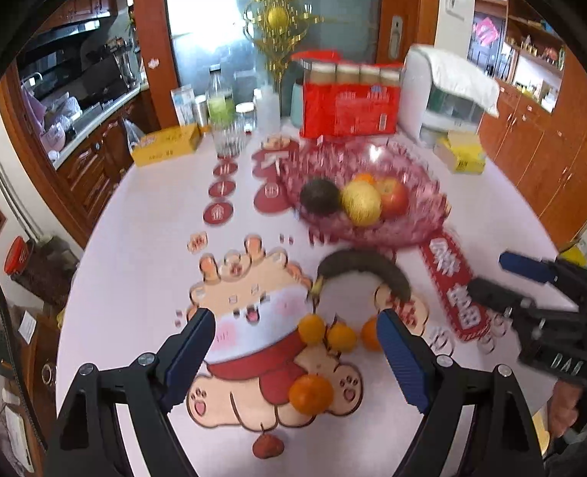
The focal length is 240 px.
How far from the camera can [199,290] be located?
303 millimetres

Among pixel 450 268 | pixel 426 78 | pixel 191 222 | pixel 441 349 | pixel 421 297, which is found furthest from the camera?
pixel 426 78

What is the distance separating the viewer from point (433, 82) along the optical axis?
404 millimetres

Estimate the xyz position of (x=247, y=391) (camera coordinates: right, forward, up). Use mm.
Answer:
(-53, 223, -172)

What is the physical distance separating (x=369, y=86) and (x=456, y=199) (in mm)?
338

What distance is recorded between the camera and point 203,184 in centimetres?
45.1

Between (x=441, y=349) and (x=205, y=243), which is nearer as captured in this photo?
(x=441, y=349)

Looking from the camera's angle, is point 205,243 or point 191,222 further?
point 191,222

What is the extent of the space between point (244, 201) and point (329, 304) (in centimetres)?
23.6

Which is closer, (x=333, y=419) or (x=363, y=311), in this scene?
(x=333, y=419)

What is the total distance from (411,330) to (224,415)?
0.837 ft

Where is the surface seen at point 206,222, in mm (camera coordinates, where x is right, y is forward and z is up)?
(-149, 385, 28)

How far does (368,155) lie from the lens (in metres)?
0.430

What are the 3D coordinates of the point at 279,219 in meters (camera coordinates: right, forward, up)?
(-0.024, 0.387, 0.032)

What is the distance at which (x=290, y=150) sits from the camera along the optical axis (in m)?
0.529

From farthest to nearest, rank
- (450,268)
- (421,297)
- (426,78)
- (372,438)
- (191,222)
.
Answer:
(426,78), (191,222), (450,268), (421,297), (372,438)

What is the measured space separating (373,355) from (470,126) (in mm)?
687

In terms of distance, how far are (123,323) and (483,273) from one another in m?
0.593

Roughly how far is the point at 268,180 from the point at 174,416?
0.428 m

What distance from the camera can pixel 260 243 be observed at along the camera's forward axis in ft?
1.167

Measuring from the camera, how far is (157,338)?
0.256 metres

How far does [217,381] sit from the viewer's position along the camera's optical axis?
0.228 meters

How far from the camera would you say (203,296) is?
0.299m
